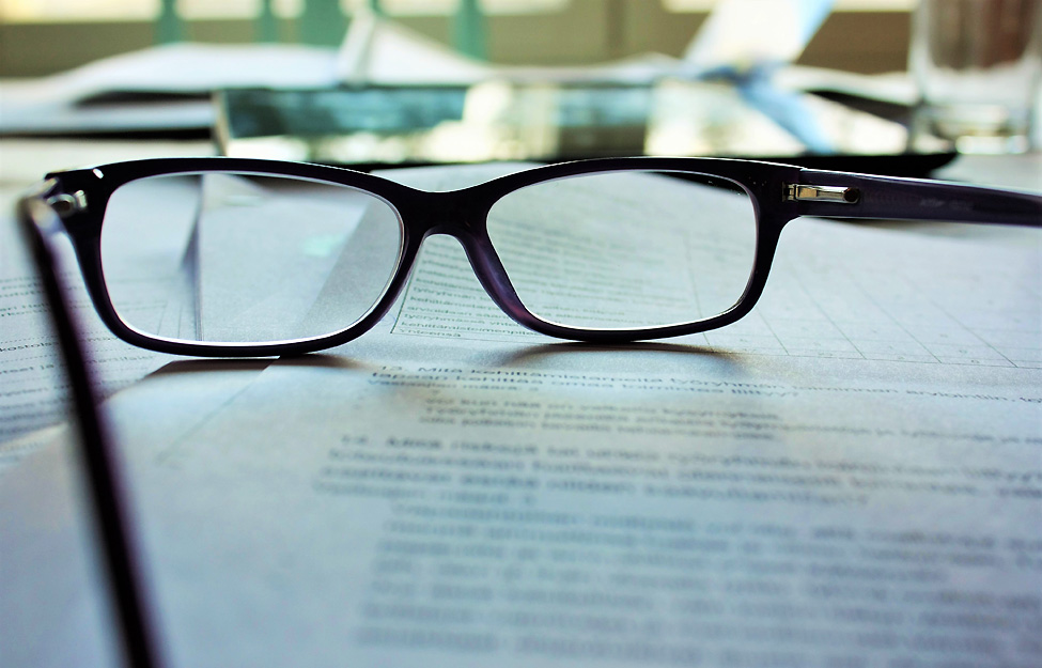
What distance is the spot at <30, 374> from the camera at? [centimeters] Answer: Its depth is about 17cm.
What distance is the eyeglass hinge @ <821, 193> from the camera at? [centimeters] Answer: Its depth is about 18cm.
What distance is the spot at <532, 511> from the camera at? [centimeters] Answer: Its depth is about 13cm.
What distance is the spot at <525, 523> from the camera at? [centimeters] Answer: Its depth is about 13cm.
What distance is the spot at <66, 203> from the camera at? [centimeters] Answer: Its depth is about 17cm.
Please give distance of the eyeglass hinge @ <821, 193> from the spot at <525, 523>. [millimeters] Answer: Roughly 88mm in a straight line.
